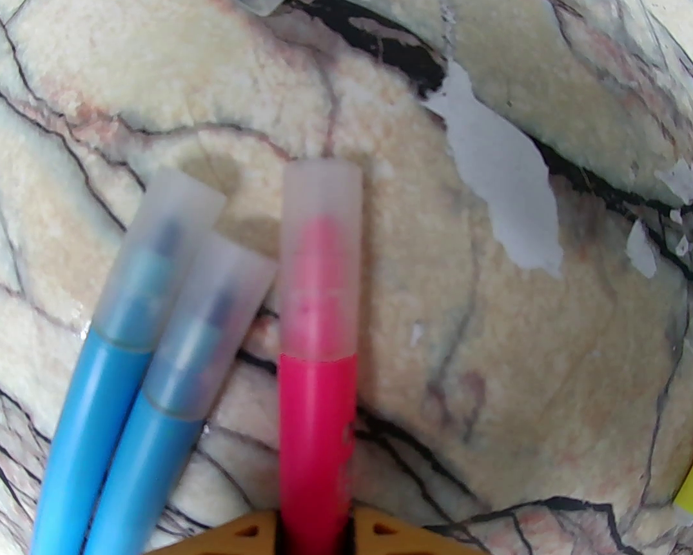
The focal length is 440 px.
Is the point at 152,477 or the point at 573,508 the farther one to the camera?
the point at 573,508

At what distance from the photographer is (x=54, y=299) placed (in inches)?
3.34

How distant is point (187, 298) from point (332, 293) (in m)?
0.027

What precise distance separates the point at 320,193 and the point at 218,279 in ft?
0.081

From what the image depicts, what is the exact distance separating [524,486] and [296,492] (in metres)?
0.061

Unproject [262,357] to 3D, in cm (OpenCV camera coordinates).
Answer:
(-1.8, 1.7, 8.9)

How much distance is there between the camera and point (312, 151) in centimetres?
8.7

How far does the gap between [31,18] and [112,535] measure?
0.140 meters

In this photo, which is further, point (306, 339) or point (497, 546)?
point (497, 546)

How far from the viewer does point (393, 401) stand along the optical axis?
0.301ft

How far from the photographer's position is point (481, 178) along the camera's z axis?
90 millimetres

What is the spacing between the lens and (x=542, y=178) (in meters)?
0.091

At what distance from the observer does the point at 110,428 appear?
7.8 centimetres

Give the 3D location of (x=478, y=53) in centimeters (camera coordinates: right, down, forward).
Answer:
(3.2, -5.2, 8.8)

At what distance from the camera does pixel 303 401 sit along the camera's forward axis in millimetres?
77

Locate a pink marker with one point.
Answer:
[316, 409]

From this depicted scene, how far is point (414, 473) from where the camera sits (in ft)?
0.306
